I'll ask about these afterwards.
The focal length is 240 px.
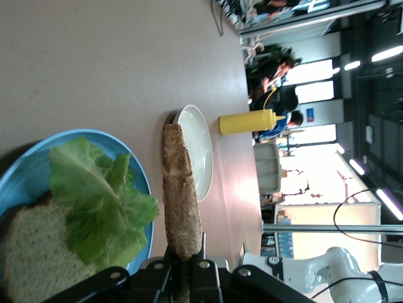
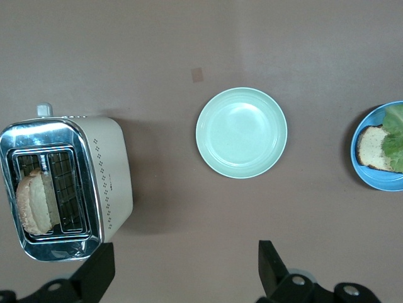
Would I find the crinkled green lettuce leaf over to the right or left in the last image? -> Right.
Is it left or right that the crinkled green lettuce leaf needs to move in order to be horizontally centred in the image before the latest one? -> Right.
